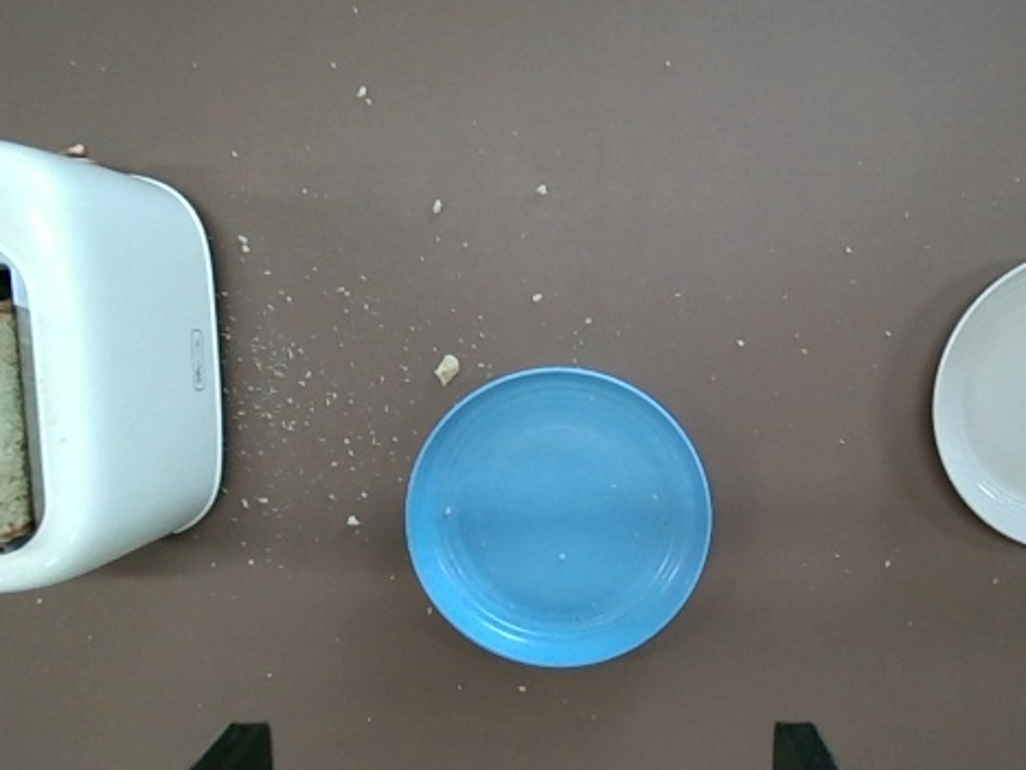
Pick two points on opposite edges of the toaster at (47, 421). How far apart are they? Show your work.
Actual span ≈ 21.2 cm
Opposite edges: (47, 152), (47, 584)
Apparent span = 584 − 152 = 432 px
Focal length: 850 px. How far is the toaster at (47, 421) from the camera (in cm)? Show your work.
Distance = focal length × actual span ÷ apparent span = 850 × 21.2 ÷ 432 = 41.7 cm
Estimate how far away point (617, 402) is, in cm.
55.3
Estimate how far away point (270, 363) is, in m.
0.564
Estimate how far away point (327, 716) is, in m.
0.591
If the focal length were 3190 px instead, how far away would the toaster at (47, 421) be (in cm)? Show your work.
Distance = focal length × actual span ÷ apparent span = 3190 × 21.2 ÷ 432 = 156.5 cm
